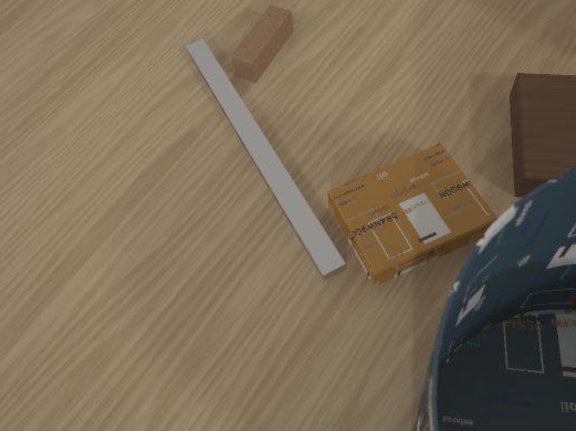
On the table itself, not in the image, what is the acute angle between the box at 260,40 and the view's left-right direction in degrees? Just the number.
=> 61
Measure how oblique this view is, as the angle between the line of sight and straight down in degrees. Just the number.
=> 29
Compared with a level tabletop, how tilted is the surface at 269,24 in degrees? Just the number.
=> 0
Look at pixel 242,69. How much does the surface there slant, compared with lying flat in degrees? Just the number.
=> 90
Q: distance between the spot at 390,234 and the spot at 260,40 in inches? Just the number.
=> 6.0
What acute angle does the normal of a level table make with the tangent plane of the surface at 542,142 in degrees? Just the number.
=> 90
